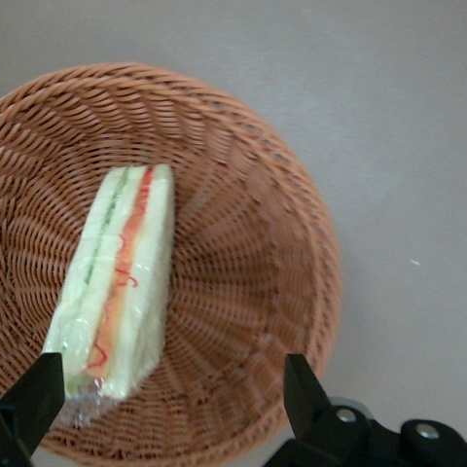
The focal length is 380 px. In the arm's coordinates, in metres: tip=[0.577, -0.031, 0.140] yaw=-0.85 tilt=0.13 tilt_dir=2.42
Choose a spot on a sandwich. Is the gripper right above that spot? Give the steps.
Sandwich: at (117, 282)
Going straight down, the gripper lands at: (209, 276)
Offset right in the image ≈ -0.042 m
Offset up in the image ≈ 0.020 m
Image right, in the arm's axes = (cos(yaw), sin(yaw)) = (cos(-0.85), sin(-0.85)) = (0.660, -0.751)
Image up, in the arm's axes = (-sin(yaw), cos(yaw)) = (0.751, 0.660)
Move = offset right × image right + offset up × image up = -0.042 × (0.660, -0.751) + 0.020 × (0.751, 0.660) = (-0.013, 0.045) m
Goal = tip + move = (0.577, -0.031) + (-0.013, 0.045) = (0.564, 0.014) m
Distance to move = √((-0.013)² + 0.045²) = 0.047 m
Lined up (within 0.02 m)? 0.047 ≥ 0.02, so no
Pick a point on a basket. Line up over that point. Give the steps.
Basket: at (280, 253)
Going straight down, the gripper lands at: (209, 276)
Offset right in the image ≈ 0.052 m
Offset up in the image ≈ 0.022 m
Image right, in the arm's axes = (cos(yaw), sin(yaw)) = (cos(-0.85), sin(-0.85)) = (0.660, -0.751)
Image up, in the arm's axes = (-sin(yaw), cos(yaw)) = (0.751, 0.660)
Move = offset right × image right + offset up × image up = 0.052 × (0.660, -0.751) + 0.022 × (0.751, 0.660) = (0.051, -0.025) m
Goal = tip + move = (0.577, -0.031) + (0.051, -0.025) = (0.628, -0.056) m
Distance to move = √(0.051² + (-0.025)²) = 0.057 m
Lined up to begin with (within 0.02 m)? 0.057 ≥ 0.02, so no
